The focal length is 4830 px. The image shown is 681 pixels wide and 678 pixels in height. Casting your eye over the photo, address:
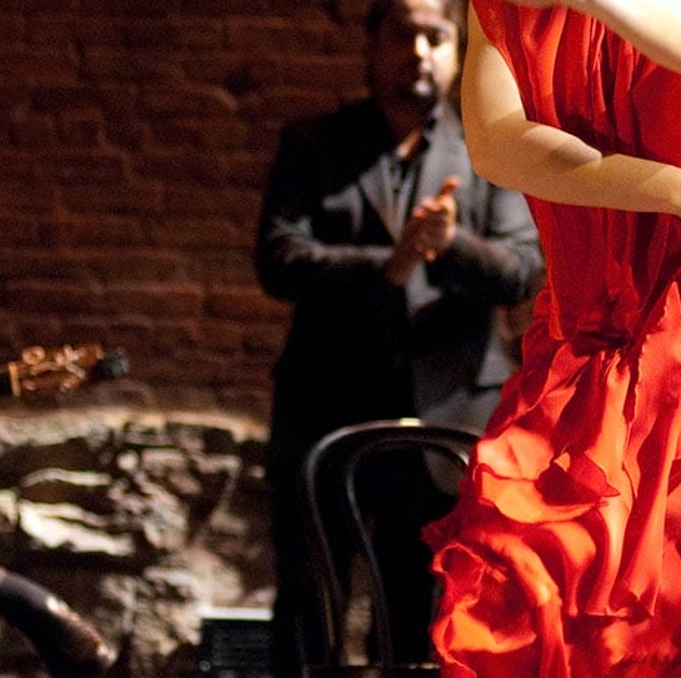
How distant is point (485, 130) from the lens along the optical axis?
489 cm

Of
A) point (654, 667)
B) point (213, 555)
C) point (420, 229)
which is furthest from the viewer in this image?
point (213, 555)

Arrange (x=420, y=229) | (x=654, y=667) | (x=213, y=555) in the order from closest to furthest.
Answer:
1. (x=654, y=667)
2. (x=420, y=229)
3. (x=213, y=555)

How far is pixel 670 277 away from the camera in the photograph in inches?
193

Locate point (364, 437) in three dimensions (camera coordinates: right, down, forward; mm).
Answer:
(37, 154, 7539)

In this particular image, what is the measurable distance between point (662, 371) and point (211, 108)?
676cm

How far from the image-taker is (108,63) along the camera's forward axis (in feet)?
37.8

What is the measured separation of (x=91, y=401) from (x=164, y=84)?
78 cm

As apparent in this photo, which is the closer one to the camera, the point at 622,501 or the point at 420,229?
the point at 622,501

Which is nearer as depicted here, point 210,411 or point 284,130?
point 284,130

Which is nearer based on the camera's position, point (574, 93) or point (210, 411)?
point (574, 93)

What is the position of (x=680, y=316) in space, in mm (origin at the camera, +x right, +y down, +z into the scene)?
(342, -23, 4858)

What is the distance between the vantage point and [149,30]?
1154 centimetres

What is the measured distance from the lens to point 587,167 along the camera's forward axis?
4.77 metres

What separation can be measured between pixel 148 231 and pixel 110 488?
634 mm

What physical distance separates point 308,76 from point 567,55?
6.58 meters

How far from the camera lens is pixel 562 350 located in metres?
4.99

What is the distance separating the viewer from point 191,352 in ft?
37.5

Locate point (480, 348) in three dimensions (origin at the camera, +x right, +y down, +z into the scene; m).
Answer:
(0.27, 0.02, 9.46)

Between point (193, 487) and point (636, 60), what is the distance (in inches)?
255

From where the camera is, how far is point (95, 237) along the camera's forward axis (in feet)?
37.6

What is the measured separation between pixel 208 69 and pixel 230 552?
3.80 ft

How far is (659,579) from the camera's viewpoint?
15.4ft
